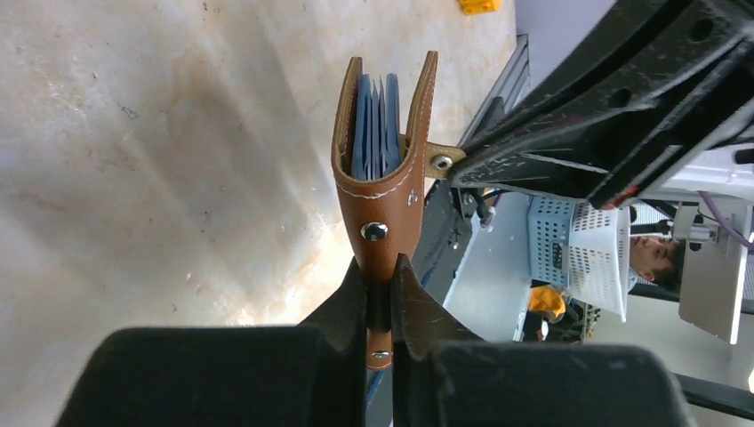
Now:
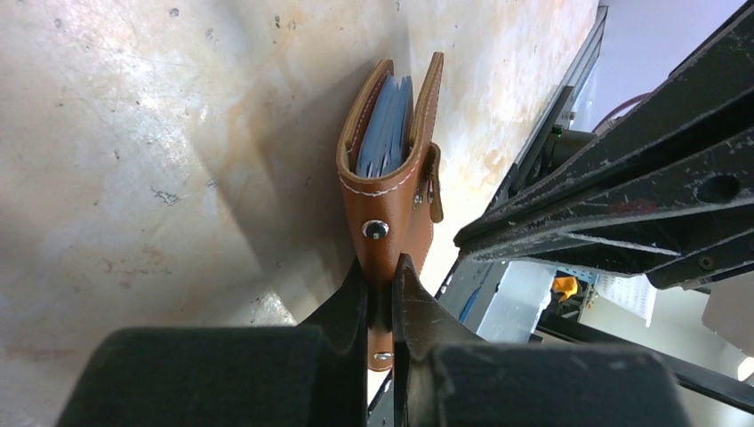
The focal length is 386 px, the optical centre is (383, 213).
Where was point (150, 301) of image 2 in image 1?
[119, 187]
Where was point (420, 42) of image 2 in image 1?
[329, 37]
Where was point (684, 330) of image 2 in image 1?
[684, 346]
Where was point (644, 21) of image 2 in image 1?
[559, 43]
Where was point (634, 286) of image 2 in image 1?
[602, 283]
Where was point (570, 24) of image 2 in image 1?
[487, 44]
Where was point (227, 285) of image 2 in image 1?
[179, 192]
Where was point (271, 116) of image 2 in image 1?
[206, 71]
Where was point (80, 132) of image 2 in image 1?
[70, 55]
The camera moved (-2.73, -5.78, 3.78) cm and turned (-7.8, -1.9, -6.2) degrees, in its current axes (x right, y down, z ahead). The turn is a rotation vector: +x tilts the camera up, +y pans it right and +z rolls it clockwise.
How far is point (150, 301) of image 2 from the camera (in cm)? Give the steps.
In image 1: (119, 187)
Lens distortion: small
Corrected for the turn = (119, 187) rotated by (7.8, 1.9, 6.2) degrees = (139, 107)
Parallax in y = 107 - 301 = -194 px
Pixels from centre = 107 - 213 = -106 px
Depth = (focal length * move down - pixels from centre * move ahead) / parallax = (386 * (-5.78) - (-106) * 3.78) / (-194) = (-2231.08 - (-400.68)) / (-194) = -1830.4 / (-194) = 9.4 cm
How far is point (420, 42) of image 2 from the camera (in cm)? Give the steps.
In image 1: (329, 37)
Lens distortion: small
Corrected for the turn = (329, 37) rotated by (7.8, 1.9, 6.2) degrees = (362, -35)
Parallax in y = -35 - 42 = -77 px
Pixels from centre = -35 - 213 = -248 px
Depth = (focal length * move down - pixels from centre * move ahead) / parallax = (386 * (-5.78) - (-248) * 3.78) / (-77) = (-2231.08 - (-937.44)) / (-77) = -1293.64 / (-77) = 16.8 cm
